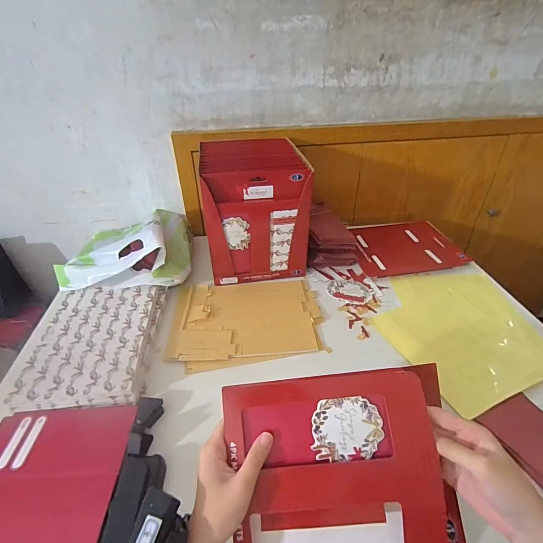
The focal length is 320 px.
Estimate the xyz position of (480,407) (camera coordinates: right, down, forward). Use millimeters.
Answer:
(297, 194, 450)

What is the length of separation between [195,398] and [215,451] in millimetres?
184

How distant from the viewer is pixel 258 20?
646 mm

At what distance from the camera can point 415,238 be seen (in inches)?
31.73

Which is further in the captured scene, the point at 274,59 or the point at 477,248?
the point at 477,248

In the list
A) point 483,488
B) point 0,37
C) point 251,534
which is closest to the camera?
point 483,488

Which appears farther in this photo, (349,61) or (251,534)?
(349,61)

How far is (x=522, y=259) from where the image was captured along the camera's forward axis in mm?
1094

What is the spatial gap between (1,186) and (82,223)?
7.19 inches

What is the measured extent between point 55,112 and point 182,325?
552 millimetres

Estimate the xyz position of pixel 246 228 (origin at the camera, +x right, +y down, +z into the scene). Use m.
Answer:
(-0.047, -0.083, 0.608)

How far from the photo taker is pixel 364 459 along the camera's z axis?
0.313 metres

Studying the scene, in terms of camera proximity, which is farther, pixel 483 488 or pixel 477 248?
pixel 477 248

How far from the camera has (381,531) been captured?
317mm

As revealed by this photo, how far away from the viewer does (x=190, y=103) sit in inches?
27.70

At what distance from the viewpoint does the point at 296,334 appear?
0.569m

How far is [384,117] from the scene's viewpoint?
0.781 metres

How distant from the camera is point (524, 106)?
2.705 feet

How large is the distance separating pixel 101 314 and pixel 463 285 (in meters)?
0.734

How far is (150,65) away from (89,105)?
16.1cm

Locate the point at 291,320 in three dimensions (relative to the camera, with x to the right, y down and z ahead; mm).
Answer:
(37, 92, 595)

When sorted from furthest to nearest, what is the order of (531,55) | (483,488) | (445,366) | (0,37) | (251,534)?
(531,55)
(0,37)
(445,366)
(251,534)
(483,488)

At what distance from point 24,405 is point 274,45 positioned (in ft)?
2.601
